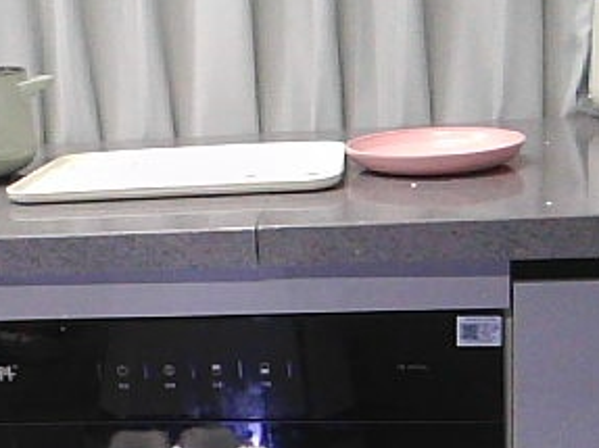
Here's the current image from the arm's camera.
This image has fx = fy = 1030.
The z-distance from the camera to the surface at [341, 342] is 100 cm.
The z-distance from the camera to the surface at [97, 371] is 102 cm.
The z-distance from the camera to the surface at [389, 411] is 101 cm.
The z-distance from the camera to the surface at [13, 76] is 126 cm.
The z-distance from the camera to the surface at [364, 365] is 101 cm.
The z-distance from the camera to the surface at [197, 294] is 99 cm.
